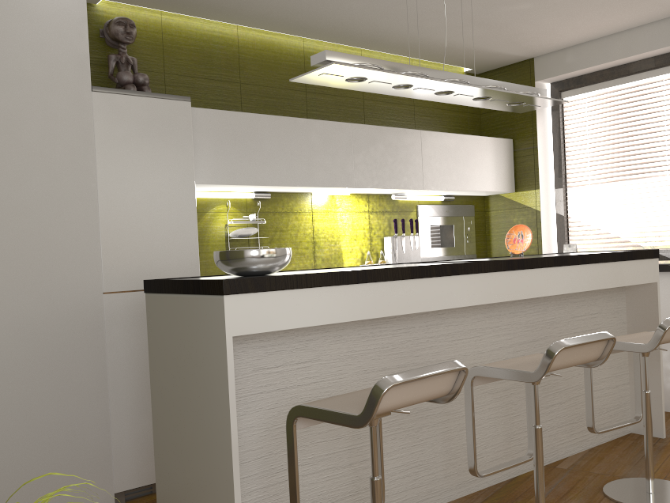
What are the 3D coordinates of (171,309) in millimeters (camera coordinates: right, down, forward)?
(-628, 223, 2686)

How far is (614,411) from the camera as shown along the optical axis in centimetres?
420

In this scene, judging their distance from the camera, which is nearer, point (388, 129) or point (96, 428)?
point (96, 428)

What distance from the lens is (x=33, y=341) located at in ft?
10.7

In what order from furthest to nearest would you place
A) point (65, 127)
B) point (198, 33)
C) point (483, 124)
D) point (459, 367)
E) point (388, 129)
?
point (483, 124) → point (388, 129) → point (198, 33) → point (65, 127) → point (459, 367)

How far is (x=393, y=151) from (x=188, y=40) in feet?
5.07

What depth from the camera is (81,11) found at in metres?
3.45

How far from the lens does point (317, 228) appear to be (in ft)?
16.0

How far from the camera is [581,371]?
400cm

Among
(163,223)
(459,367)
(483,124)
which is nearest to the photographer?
(459,367)

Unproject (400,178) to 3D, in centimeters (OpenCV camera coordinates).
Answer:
(46, -51, 493)

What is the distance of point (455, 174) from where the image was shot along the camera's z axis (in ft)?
17.3

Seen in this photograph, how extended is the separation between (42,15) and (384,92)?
1663 mm

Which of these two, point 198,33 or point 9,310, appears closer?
point 9,310

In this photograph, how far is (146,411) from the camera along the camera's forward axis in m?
3.58

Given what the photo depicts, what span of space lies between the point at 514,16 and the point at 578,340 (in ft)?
8.96

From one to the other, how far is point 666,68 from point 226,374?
4.07 meters

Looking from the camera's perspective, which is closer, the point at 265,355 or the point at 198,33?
the point at 265,355

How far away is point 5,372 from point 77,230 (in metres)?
0.73

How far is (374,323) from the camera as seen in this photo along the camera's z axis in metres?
3.04

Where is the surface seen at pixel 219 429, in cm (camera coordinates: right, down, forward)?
(-40, 62, 242)

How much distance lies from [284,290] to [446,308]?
0.84m

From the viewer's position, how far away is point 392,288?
9.31ft
